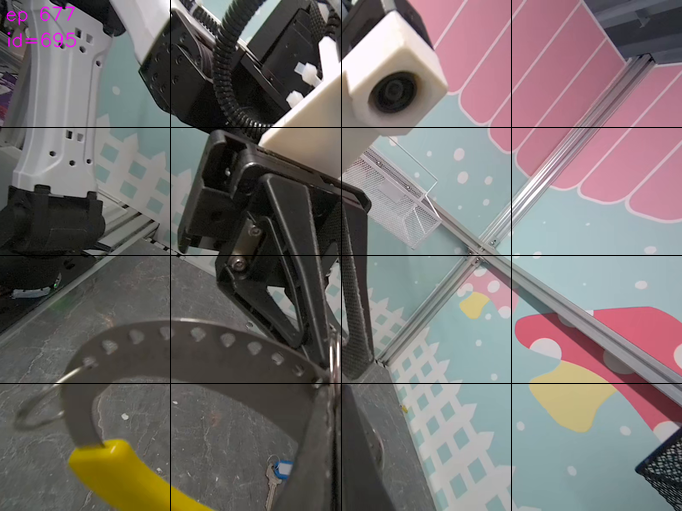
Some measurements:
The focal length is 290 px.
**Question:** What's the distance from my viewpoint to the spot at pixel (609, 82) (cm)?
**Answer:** 69.2 cm.

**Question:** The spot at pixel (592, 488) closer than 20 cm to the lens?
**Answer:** No.

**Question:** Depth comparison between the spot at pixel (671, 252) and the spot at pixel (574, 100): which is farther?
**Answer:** The spot at pixel (574, 100).

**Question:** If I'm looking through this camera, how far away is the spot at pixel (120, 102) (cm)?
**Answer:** 57.1 cm.

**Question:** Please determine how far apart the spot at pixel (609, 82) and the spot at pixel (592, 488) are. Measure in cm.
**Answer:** 80.6 cm.

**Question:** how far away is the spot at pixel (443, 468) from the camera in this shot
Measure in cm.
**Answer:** 62.7 cm.

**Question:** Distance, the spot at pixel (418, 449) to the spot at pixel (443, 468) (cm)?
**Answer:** 7.0 cm.

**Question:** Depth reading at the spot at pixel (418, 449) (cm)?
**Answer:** 68.7 cm.

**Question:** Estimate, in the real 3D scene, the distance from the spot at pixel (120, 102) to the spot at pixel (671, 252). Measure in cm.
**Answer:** 105.4 cm.

